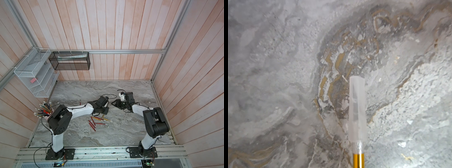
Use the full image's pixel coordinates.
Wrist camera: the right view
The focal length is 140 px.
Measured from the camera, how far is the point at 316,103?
11.7cm

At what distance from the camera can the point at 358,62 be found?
12.2cm

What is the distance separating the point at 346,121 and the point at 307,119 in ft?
0.102

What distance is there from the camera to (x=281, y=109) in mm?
116

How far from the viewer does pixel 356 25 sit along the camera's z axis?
0.416ft

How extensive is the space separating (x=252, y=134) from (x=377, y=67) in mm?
110

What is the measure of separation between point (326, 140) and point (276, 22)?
97 mm

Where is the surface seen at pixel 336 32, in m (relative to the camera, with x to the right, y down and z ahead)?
(-0.002, -0.040, 0.126)

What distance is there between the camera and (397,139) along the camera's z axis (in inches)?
4.38

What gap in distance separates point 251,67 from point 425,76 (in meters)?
0.143

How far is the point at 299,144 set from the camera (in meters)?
0.112

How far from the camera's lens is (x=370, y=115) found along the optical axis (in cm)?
11.5

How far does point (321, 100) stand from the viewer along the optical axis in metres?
0.117

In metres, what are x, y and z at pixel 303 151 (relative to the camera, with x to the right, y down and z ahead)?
(-0.028, 0.050, 0.111)

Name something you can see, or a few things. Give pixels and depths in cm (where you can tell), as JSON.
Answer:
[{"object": "yellow knife", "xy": [359, 164], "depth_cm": 8.9}, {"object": "protective cap", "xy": [357, 109]}]
